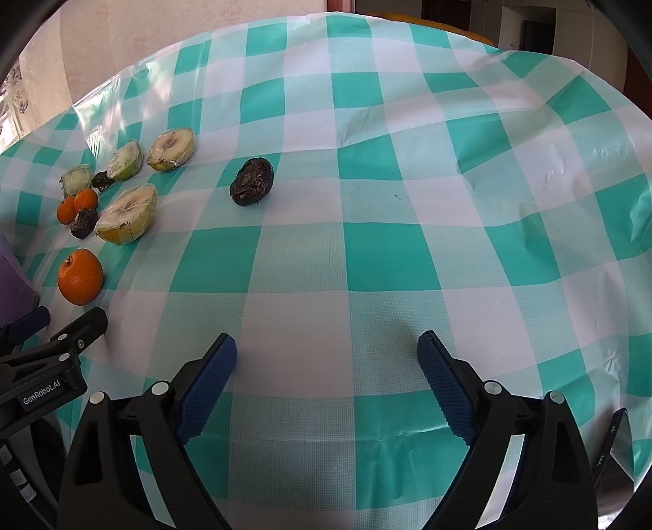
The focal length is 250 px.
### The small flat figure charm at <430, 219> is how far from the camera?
The camera can't see the small flat figure charm from here.

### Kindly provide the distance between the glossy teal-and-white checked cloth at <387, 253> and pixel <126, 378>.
18.0 cm

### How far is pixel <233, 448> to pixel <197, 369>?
4.6 cm

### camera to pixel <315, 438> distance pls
9.2 cm

